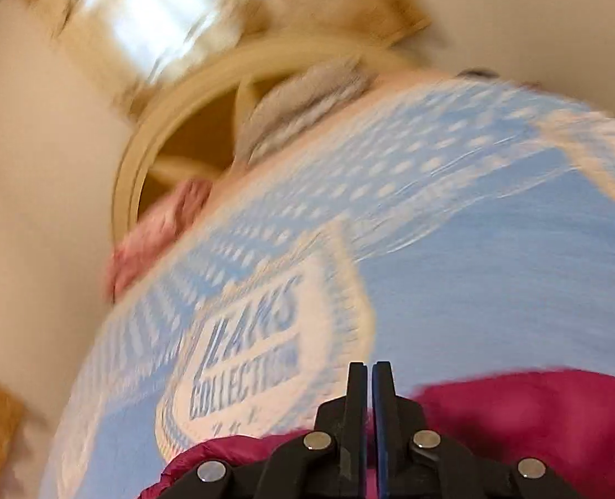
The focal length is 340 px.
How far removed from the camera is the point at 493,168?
0.311 m

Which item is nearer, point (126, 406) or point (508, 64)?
point (126, 406)

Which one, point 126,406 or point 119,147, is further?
point 119,147

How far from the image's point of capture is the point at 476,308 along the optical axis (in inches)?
8.15

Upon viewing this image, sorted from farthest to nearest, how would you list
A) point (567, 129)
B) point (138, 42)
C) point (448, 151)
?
1. point (138, 42)
2. point (448, 151)
3. point (567, 129)

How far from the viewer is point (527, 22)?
3.424 ft

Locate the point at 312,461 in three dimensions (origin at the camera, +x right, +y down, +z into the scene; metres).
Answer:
(-0.001, 0.046, 0.064)

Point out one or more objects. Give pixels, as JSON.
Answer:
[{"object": "jacket", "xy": [553, 434]}]

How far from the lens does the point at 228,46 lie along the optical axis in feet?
4.136

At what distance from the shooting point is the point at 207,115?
1.399 m

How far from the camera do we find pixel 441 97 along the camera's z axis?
55.5 centimetres

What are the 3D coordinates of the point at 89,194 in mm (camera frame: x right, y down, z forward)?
(-1246, -335, 1612)

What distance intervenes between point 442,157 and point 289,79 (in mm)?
1082

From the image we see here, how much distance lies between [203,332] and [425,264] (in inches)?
12.20

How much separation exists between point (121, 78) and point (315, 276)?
1605 millimetres

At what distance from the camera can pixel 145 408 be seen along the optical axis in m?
0.393

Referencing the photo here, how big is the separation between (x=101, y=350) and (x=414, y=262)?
3.080 feet

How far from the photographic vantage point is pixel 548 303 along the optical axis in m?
0.170
